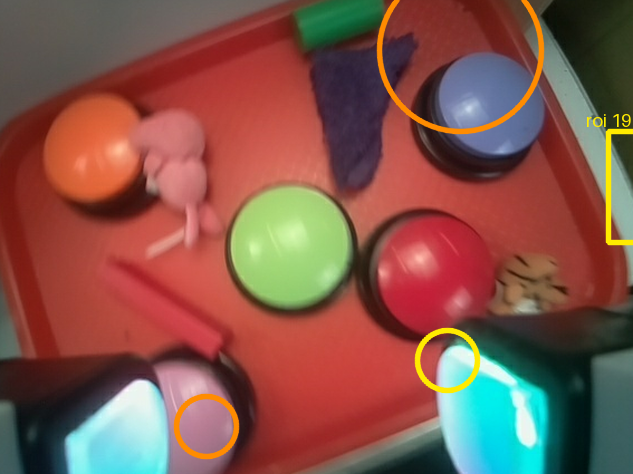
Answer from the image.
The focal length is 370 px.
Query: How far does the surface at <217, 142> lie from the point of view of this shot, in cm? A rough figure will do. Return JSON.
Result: {"result_cm": 27}
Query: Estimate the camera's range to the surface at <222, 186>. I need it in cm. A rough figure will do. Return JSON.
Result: {"result_cm": 26}
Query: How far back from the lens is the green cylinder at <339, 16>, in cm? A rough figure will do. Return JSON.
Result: {"result_cm": 25}
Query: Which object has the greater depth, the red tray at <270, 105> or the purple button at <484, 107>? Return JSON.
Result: {"result": "red tray"}
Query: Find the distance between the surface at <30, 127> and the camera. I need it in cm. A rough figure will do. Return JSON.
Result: {"result_cm": 26}
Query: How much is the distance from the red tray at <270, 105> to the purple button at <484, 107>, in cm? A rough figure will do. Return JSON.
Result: {"result_cm": 15}
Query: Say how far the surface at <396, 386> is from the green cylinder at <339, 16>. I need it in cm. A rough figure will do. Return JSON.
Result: {"result_cm": 26}
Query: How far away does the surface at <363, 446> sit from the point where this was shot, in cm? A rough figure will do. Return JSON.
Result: {"result_cm": 23}
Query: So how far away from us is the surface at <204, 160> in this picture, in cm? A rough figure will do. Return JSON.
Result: {"result_cm": 27}
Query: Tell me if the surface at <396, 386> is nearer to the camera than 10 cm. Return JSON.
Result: {"result": false}
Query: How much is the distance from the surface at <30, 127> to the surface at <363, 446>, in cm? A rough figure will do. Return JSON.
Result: {"result_cm": 33}
